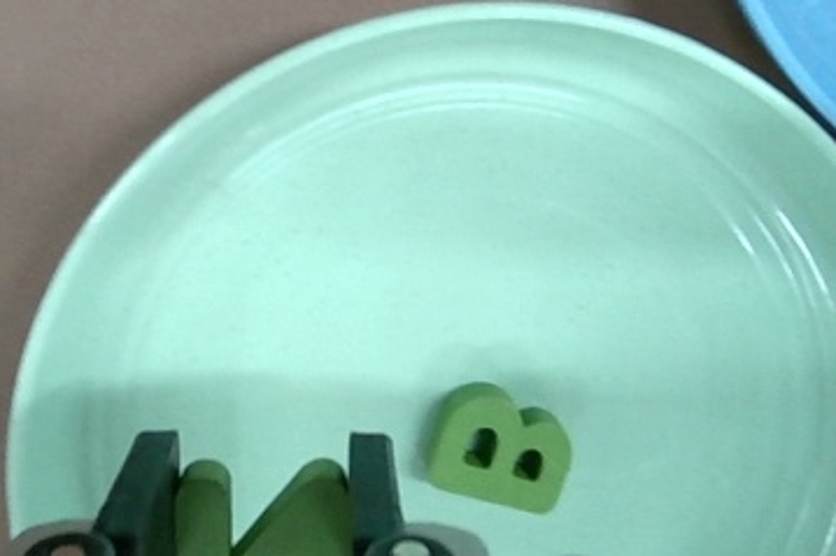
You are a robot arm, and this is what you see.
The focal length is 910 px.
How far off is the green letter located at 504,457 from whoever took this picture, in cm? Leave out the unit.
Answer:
20.3
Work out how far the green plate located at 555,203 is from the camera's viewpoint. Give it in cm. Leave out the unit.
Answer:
20.3
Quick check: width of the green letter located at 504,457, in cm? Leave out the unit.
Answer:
3.1
